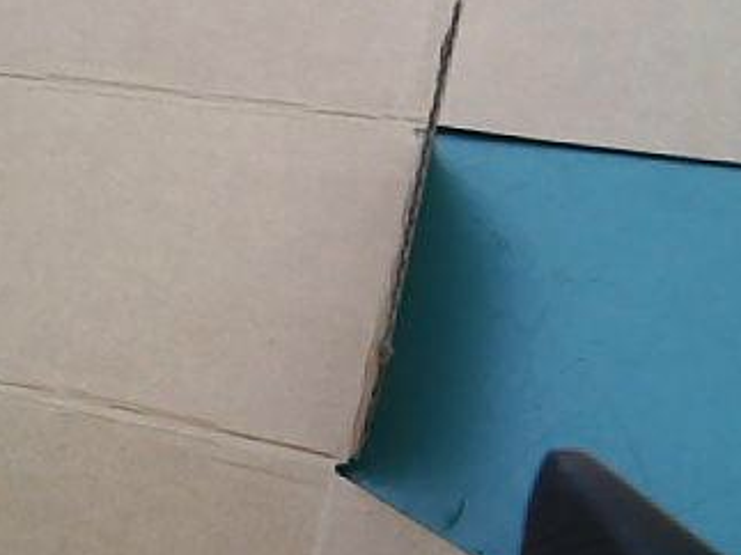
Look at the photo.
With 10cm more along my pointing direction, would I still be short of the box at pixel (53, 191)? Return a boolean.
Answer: true
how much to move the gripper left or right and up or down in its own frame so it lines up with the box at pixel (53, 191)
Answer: 4.9cm to the left, 3.9cm down
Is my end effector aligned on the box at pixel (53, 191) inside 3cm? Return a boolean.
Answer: false
